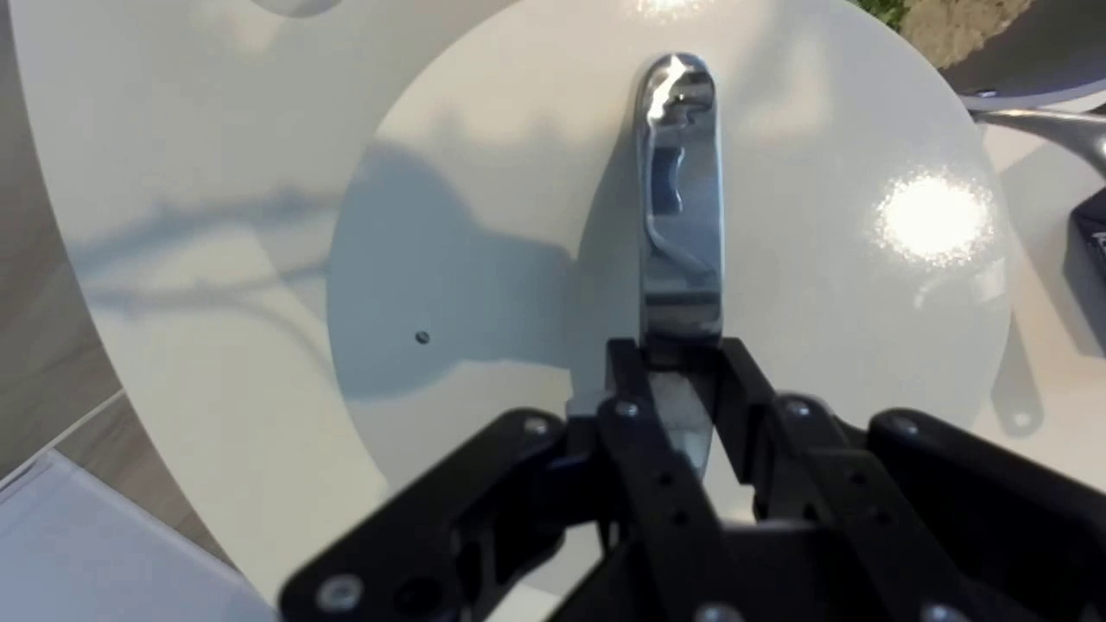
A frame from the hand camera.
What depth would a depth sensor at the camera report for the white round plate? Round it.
Close to 19 cm.
